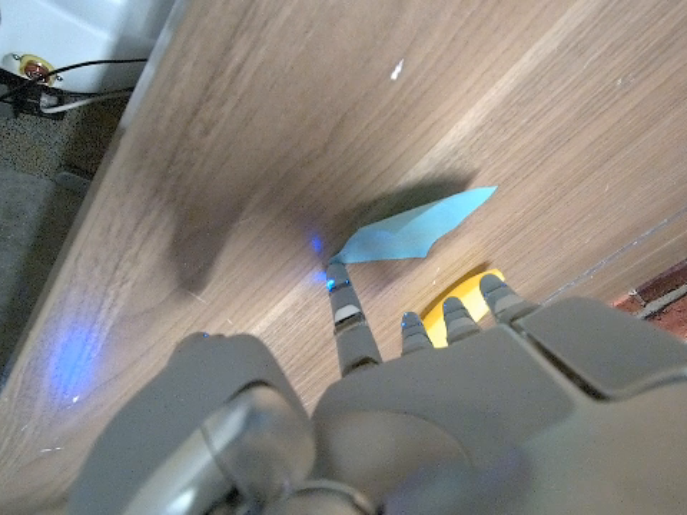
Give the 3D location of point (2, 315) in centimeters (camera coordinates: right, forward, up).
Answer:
(-112.2, 113.4, -17.8)

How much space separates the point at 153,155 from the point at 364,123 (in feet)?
0.27

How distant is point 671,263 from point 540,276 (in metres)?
0.36

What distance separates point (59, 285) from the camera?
0.507 ft

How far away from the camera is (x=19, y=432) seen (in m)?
0.24

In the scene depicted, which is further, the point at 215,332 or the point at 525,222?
the point at 525,222

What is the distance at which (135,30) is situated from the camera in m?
0.54

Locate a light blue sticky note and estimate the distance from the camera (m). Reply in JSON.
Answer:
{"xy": [418, 228], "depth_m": 0.199}

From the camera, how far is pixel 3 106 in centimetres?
80.0

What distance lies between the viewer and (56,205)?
954mm

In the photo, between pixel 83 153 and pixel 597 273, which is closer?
pixel 597 273

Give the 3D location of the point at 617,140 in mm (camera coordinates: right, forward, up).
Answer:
(187, 206, 73)

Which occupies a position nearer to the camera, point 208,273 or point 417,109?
point 417,109

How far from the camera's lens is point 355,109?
13.3 centimetres

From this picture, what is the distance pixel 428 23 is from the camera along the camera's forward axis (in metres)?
0.12

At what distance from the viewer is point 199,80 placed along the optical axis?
0.11 m

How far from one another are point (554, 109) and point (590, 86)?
0.02 meters

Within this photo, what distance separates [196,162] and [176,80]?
0.094 ft
